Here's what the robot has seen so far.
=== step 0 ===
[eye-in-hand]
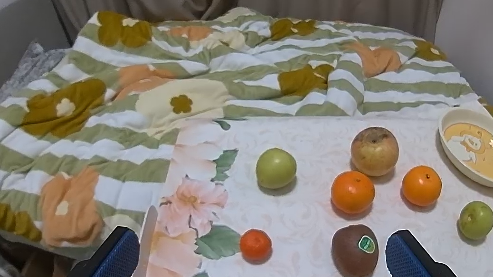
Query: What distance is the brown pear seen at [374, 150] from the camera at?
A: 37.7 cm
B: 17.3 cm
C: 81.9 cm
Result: A
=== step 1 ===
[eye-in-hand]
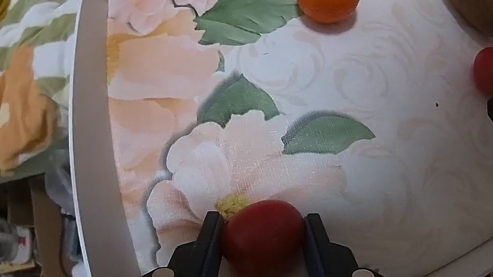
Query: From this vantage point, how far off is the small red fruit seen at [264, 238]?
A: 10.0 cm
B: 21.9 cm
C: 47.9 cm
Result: A
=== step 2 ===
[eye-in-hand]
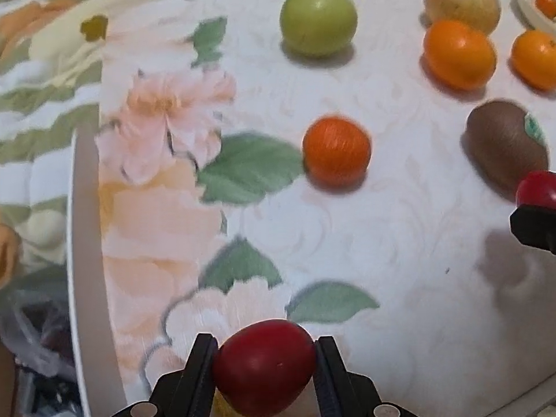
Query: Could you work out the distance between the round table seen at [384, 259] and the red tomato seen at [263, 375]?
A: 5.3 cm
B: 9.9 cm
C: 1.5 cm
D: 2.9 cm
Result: B
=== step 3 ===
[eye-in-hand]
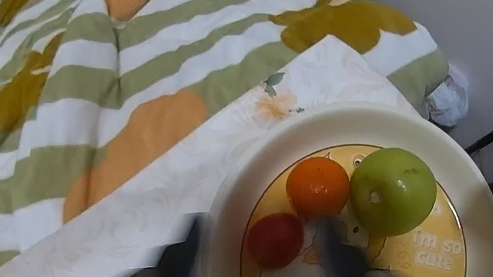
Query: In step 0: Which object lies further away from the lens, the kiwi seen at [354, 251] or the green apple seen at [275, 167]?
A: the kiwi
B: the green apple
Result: B
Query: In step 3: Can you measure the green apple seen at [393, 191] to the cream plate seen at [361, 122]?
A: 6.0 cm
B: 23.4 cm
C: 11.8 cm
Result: A
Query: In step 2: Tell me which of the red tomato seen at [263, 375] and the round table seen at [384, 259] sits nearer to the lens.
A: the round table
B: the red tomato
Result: B
